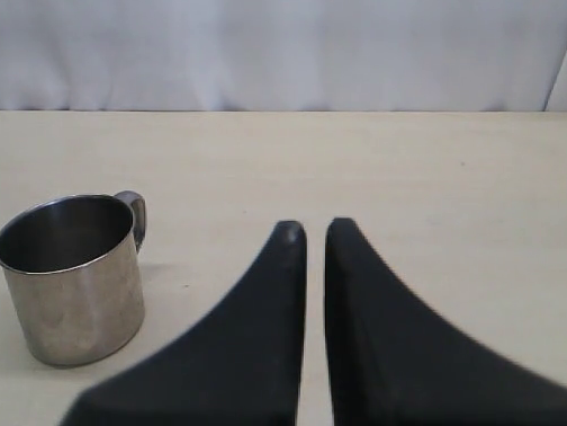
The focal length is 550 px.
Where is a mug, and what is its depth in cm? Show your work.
Location: (66, 254)
Edge pixels: (67, 197), (79, 364)
Size in the image = sqrt((79 - 67)**2 + (364 - 197)**2) = 167 px
True size ~ 11.1 cm
Depth = focal length * true size / size in the image = 550 * 11.1 / 167 = 36.6 cm
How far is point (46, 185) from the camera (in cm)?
56.1
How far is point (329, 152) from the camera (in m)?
0.627
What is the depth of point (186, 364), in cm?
6.3
